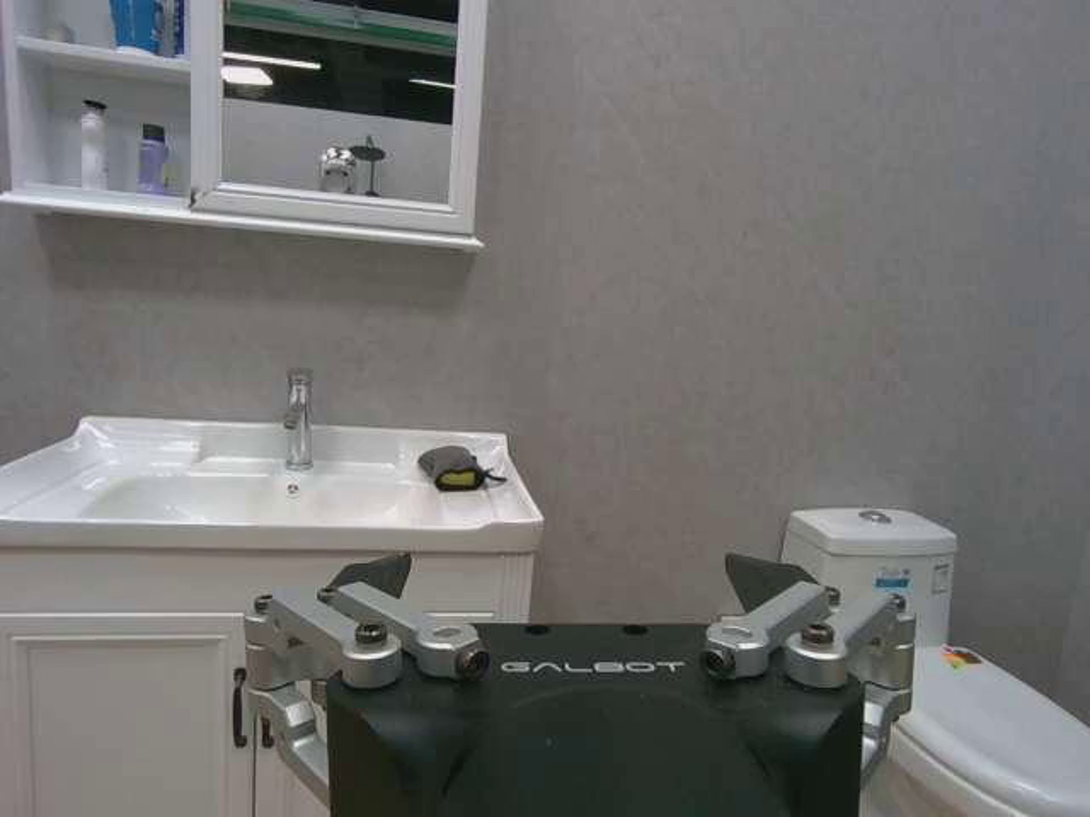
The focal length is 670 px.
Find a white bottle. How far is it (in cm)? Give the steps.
Location: (92, 145)
Endpoints: (93, 101), (93, 188)
Apparent span = 188 - 101 = 87 px
Physical span ≈ 15.0 cm
Distance from the camera = focal length × physical span / apparent span = 670 × 15.0 / 87 = 115.5 cm
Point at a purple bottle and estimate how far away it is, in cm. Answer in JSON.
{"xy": [152, 159], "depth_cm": 113.7}
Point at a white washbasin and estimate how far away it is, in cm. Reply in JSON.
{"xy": [103, 494], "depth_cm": 108.9}
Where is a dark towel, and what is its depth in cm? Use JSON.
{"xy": [453, 465], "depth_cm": 120.0}
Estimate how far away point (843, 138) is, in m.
1.415
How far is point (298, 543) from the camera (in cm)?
89.4
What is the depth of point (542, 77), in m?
1.285
